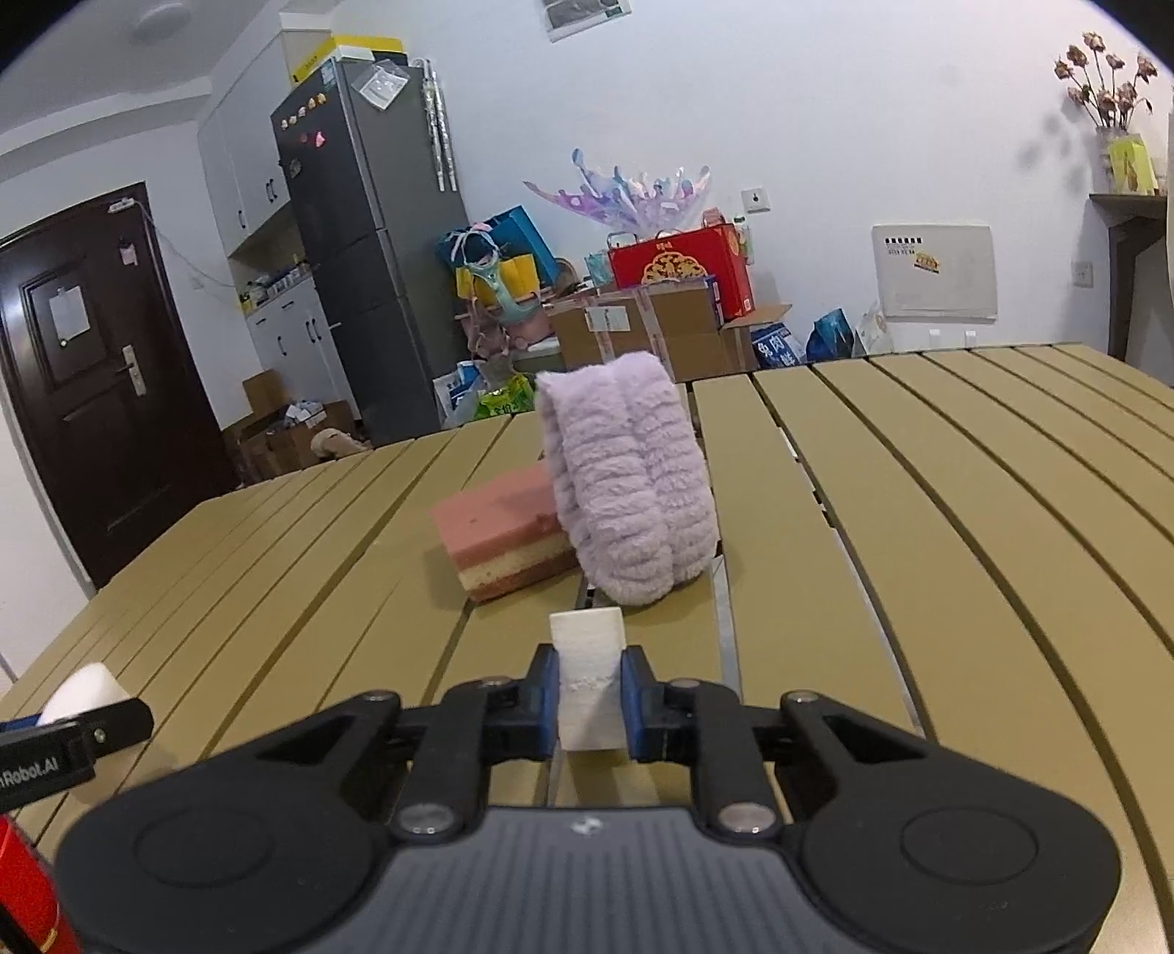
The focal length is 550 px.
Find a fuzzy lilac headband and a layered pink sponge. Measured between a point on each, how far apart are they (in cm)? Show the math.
Fuzzy lilac headband: pixel (632, 478), depth ≈ 21.2 cm
Layered pink sponge: pixel (507, 533), depth ≈ 25.1 cm
Gap across the image ≈ 5.9 cm
Depth gap = 25.1 - 21.2 = 3.9 cm
Straight-line distance = sqrt(gap across the image^2 + depth gap^2) = sqrt(5.9^2 + 3.9^2) = 7.1 cm
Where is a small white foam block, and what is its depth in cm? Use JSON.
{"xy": [588, 676], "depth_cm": 13.4}
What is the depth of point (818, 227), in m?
1.56
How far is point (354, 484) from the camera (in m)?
0.50
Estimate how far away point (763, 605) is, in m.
0.21
